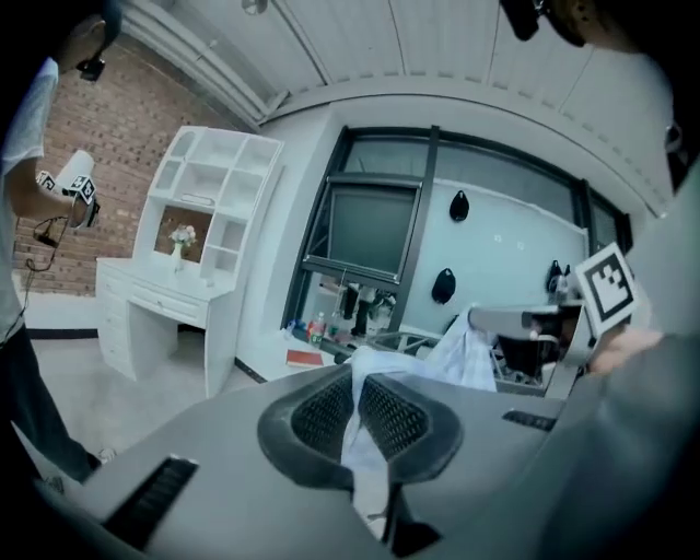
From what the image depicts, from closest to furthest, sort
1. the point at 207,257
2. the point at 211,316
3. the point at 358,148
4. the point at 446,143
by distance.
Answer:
the point at 211,316, the point at 207,257, the point at 446,143, the point at 358,148

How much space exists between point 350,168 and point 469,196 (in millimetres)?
1183

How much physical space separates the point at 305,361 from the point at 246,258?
0.858m

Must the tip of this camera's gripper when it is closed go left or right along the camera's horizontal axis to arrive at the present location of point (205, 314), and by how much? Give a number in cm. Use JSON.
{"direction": "left", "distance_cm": 75.2}

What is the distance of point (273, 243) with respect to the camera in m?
1.190

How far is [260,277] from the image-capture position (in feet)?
3.955

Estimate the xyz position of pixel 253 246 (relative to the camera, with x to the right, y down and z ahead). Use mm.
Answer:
(-792, -297, 1192)

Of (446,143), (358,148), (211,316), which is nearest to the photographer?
(211,316)

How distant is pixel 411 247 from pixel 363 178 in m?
0.738

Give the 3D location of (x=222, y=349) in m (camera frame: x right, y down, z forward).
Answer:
(-0.887, 0.450, 0.919)

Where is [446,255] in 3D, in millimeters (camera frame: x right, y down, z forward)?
(706, -213, 1136)

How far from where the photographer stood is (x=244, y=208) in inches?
43.93

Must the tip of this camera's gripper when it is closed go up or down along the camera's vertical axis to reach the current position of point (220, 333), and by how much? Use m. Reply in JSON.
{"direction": "down", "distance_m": 0.257}

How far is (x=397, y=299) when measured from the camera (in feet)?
3.711

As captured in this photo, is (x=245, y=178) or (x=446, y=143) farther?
(x=446, y=143)

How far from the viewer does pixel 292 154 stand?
1.235 m

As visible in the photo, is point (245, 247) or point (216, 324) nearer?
point (216, 324)

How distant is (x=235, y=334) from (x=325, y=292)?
2.891ft

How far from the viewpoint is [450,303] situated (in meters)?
1.110

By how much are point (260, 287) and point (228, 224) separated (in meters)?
0.598

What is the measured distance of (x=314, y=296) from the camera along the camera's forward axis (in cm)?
160.6

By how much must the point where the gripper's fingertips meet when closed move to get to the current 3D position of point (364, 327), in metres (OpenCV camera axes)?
(0.098, 0.325, 1.289)

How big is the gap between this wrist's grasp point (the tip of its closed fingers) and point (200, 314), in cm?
95.7

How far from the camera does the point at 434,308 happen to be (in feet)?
3.751

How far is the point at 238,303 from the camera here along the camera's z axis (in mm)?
1155

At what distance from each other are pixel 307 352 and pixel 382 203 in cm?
136.8

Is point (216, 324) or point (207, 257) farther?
point (207, 257)
